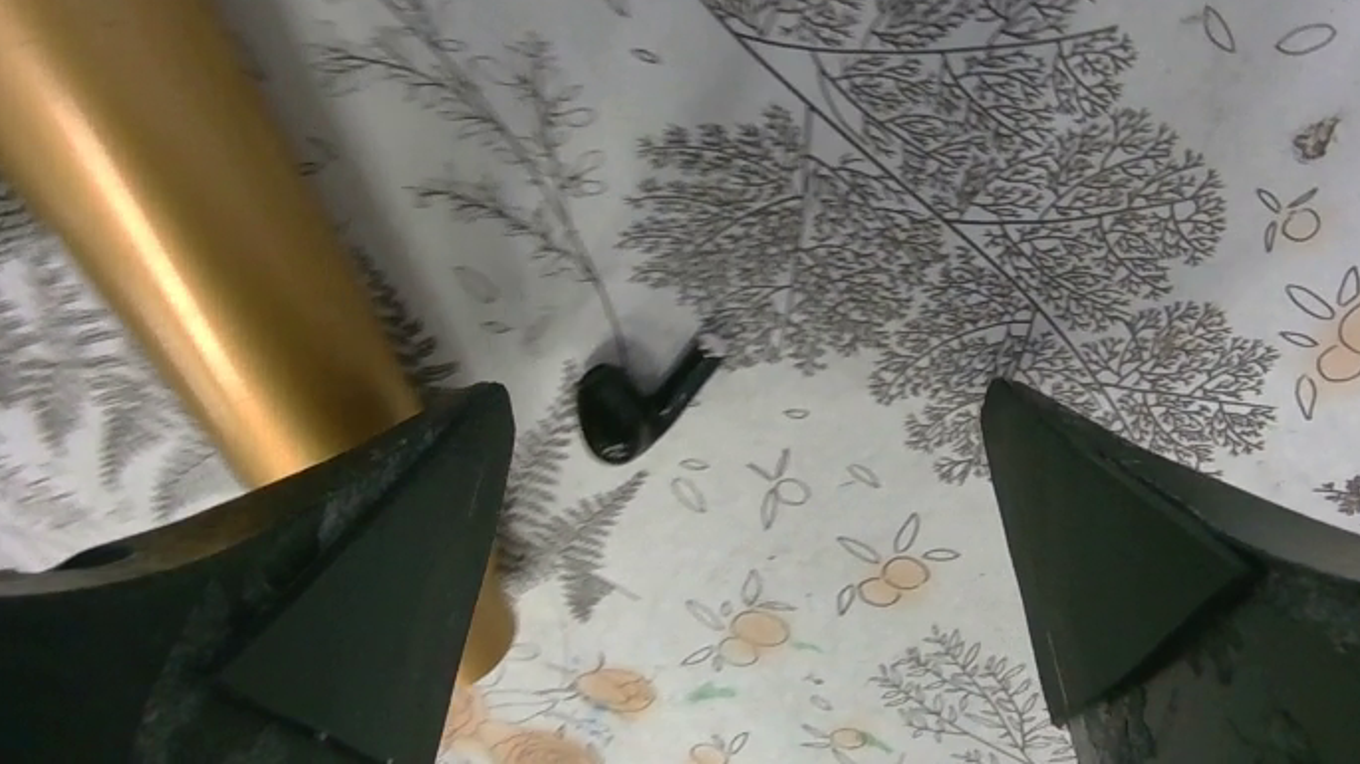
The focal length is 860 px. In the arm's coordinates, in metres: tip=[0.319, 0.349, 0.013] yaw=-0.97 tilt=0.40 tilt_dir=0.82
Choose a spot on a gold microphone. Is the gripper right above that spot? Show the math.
Gold microphone: at (60, 30)
Spot straight below the gripper: (751, 371)
Gap right in the image ≈ -0.084 m
Gap up in the image ≈ 0.067 m
Image right, in the arm's axes = (cos(yaw), sin(yaw)) = (cos(-0.97), sin(-0.97)) = (0.565, -0.825)
Image up, in the arm's axes = (-sin(yaw), cos(yaw)) = (0.825, 0.565)
Move = gap right × image right + gap up × image up = -0.084 × (0.565, -0.825) + 0.067 × (0.825, 0.565) = (0.008, 0.107) m
Goal = tip + move = (0.319, 0.349) + (0.008, 0.107) = (0.327, 0.456) m
Length of the move = √(0.008² + 0.107²) = 0.107 m
Lined up (within 0.02 m)? 0.107 ≥ 0.02, so no
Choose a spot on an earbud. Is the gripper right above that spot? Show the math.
Earbud: at (628, 415)
Spot straight below the gripper: (751, 371)
Gap right in the image ≈ -0.022 m
Gap up in the image ≈ -0.007 m
Image right, in the arm's axes = (cos(yaw), sin(yaw)) = (cos(-0.97), sin(-0.97)) = (0.565, -0.825)
Image up, in the arm's axes = (-sin(yaw), cos(yaw)) = (0.825, 0.565)
Move = gap right × image right + gap up × image up = -0.022 × (0.565, -0.825) + (-0.007) × (0.825, 0.565) = (-0.018, 0.014) m
Goal = tip + move = (0.319, 0.349) + (-0.018, 0.014) = (0.301, 0.363) m
Length of the move = √((-0.018)² + 0.014²) = 0.023 m
Lined up (within 0.02 m)? 0.023 ≥ 0.02, so no
